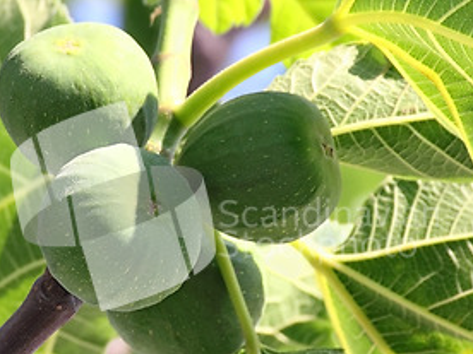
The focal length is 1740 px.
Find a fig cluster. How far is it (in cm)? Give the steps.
Position in the image: (153, 188)
Edges: (12, 52), (263, 288)
Span in the image = √((263 - 12)² + (288 - 52)²) = 345 px
Real span ≈ 8.6 cm
Distance from the camera = focal length · real span / span in the image = 1740 · 8.6 / 345 = 43.4 cm
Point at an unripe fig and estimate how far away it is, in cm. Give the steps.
Position in the image: (117, 228)
Edges: (107, 147), (127, 308)
Span in the image = √((127 - 107)² + (308 - 147)²) = 162 px
Real span ≈ 3.8 cm
Distance from the camera = focal length · real span / span in the image = 1740 · 3.8 / 162 = 40.8 cm
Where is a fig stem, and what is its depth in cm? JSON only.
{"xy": [244, 324], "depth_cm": 47.0}
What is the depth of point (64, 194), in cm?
40.6
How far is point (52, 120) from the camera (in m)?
0.43
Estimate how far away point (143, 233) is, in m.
0.41
